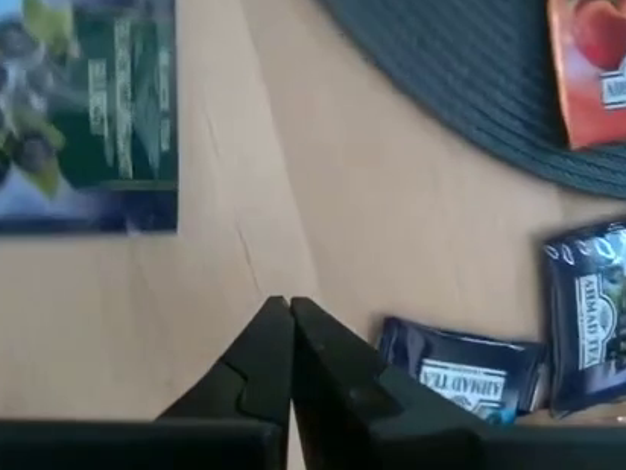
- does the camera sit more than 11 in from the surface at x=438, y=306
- no
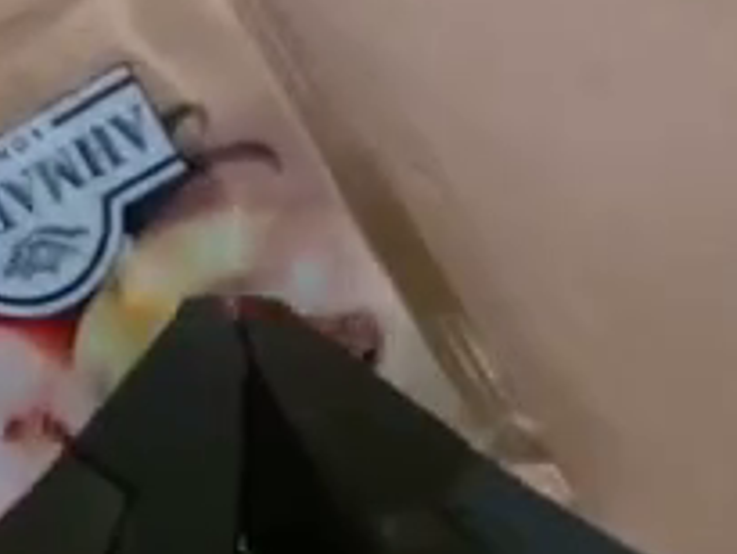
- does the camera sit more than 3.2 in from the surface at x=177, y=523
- no
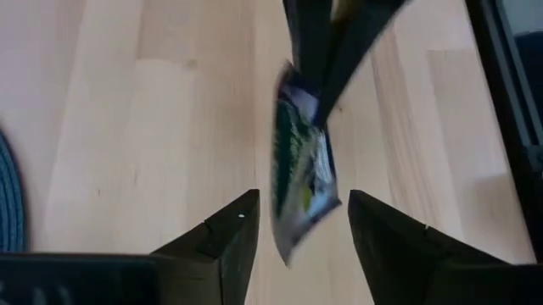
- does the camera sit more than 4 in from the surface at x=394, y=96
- yes
